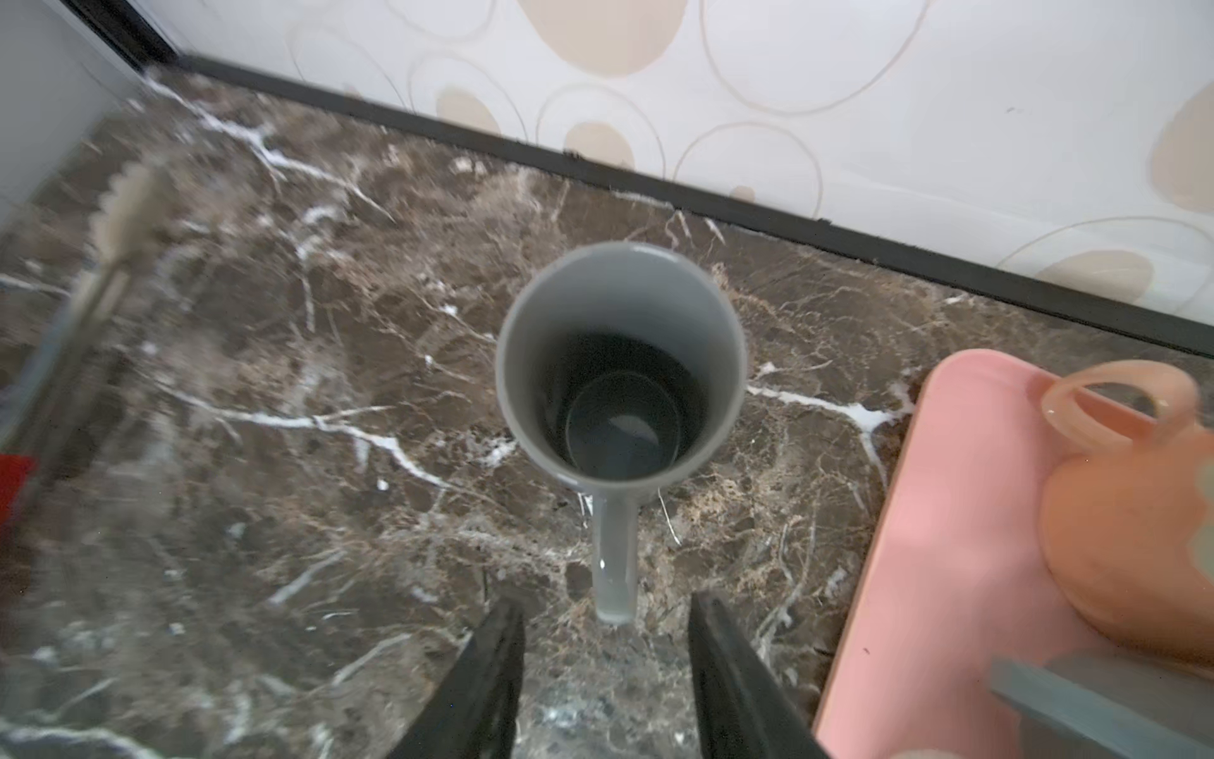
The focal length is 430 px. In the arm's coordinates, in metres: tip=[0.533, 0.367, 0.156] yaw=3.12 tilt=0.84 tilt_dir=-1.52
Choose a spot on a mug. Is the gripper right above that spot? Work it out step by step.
Mug: pixel (620, 395)
Spot straight below the gripper: (611, 599)
Offset right in the image ≈ 0.001 m
Offset up in the image ≈ 0.091 m
Image right, in the arm's axes = (cos(yaw), sin(yaw)) = (cos(3.12), sin(3.12)) = (-1.000, 0.022)
Image up, in the arm's axes = (-sin(yaw), cos(yaw)) = (-0.022, -1.000)
Move = offset right × image right + offset up × image up = 0.001 × (-1.000, 0.022) + 0.091 × (-0.022, -1.000) = (-0.003, -0.091) m
New position = tip + move = (0.533, 0.367) + (-0.003, -0.091) = (0.530, 0.276) m
Distance to move = √((-0.003)² + (-0.091)²) = 0.091 m
Lined up (within 0.02 m)? 0.091 ≥ 0.02, so no
